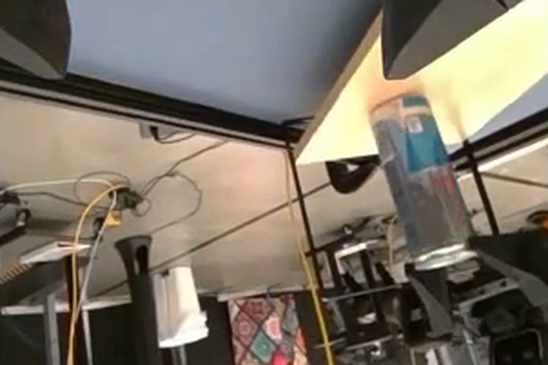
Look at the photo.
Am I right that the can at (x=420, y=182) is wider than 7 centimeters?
no

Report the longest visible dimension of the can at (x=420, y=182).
14.0 centimeters

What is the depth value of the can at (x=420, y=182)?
45.0 centimeters

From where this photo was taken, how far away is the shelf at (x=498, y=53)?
45.7 centimeters

